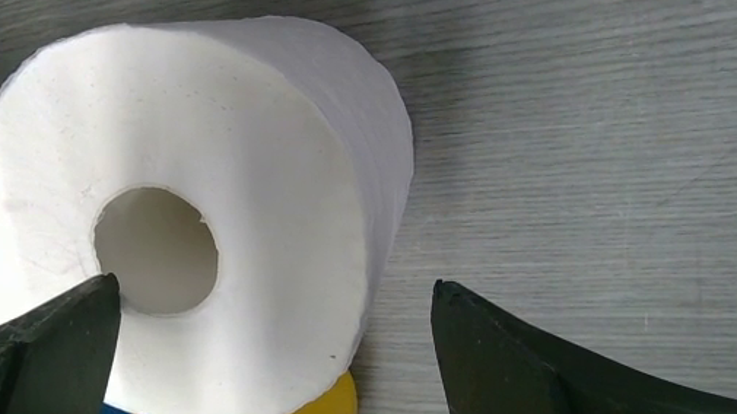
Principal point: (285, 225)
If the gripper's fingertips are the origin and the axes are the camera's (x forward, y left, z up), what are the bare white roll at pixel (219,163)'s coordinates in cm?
-2.3, 1.2, 3.1

